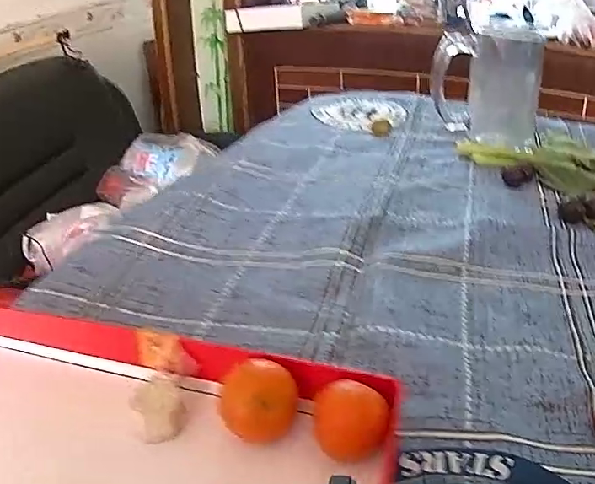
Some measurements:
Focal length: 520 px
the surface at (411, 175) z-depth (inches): 19.5
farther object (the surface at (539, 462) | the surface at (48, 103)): surface at (48, 103)
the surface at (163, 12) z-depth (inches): 55.3
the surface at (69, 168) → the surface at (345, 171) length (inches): 32.9
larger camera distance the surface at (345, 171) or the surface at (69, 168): surface at (69, 168)
